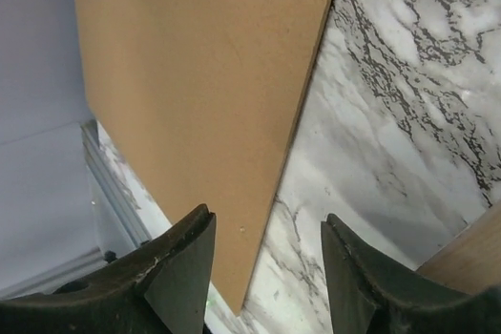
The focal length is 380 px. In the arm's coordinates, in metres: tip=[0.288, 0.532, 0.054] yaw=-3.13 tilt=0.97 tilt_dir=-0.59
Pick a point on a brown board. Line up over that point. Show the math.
Brown board: at (200, 31)
Going straight down, the gripper lands at: (326, 197)
Offset right in the image ~ -0.092 m
Offset up in the image ~ 0.070 m
Image right, in the arm's axes = (cos(yaw), sin(yaw)) = (cos(-3.13), sin(-3.13)) = (-1.000, -0.012)
Image up, in the arm's axes = (-sin(yaw), cos(yaw)) = (0.012, -1.000)
Move = offset right * image right + offset up * image up = -0.092 * (-1.000, -0.012) + 0.070 * (0.012, -1.000) = (0.093, -0.069) m
Target = tip + move = (0.288, 0.532) + (0.093, -0.069) = (0.381, 0.463) m
Length of the move = sqrt(0.093**2 + (-0.069)**2) = 0.116 m
Already lined up (within 0.02 m)? 0.116 >= 0.02, so no
